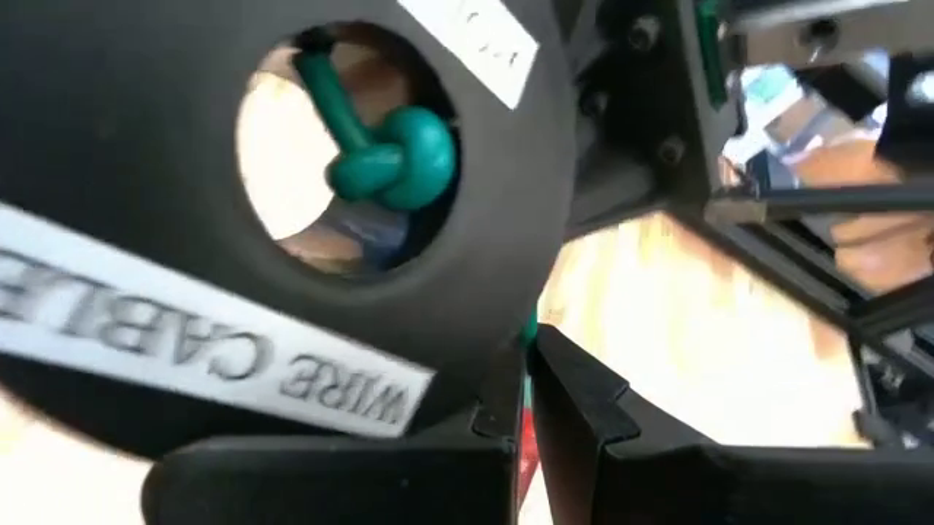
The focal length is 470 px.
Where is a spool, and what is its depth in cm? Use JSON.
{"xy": [121, 88], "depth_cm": 3.1}
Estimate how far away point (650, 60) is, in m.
0.087
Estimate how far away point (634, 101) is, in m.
0.094
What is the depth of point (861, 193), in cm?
38.5
